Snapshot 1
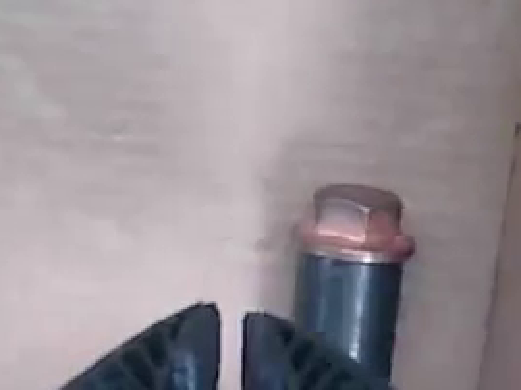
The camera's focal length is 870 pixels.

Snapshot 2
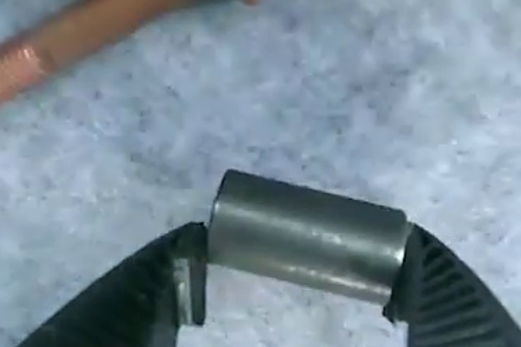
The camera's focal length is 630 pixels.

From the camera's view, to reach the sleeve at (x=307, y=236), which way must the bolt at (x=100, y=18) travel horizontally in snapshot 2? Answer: right
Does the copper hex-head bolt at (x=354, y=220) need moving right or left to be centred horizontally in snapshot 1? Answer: left
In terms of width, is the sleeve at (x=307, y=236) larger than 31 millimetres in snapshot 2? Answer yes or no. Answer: no
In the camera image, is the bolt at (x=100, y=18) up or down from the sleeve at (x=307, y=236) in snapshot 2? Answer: up
